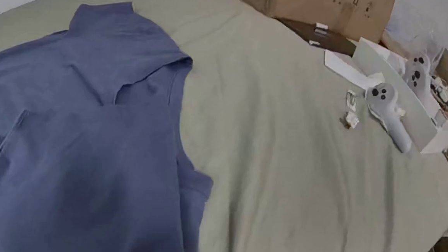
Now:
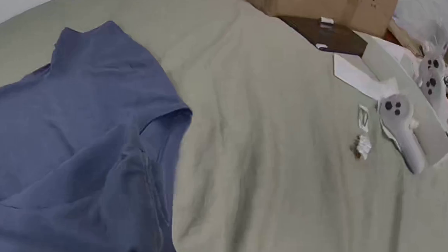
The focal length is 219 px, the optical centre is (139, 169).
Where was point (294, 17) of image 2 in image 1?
[291, 20]
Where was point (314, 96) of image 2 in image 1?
[306, 77]
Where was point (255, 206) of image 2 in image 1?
[255, 149]
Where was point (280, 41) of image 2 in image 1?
[277, 35]
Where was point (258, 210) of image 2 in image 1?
[258, 153]
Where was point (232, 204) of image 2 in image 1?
[234, 145]
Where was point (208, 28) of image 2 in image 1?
[212, 19]
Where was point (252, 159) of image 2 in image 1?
[250, 113]
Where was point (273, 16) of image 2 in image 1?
[271, 18]
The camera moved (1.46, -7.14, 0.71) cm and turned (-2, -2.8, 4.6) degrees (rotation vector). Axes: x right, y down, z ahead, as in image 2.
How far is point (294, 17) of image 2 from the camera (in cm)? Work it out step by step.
In image 1: (291, 20)
Lens distortion: too large to triangulate
Depth by eye ≈ 35.9 cm
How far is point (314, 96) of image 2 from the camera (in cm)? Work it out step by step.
In image 1: (306, 77)
Lens distortion: too large to triangulate
Depth by eye ≈ 23.7 cm
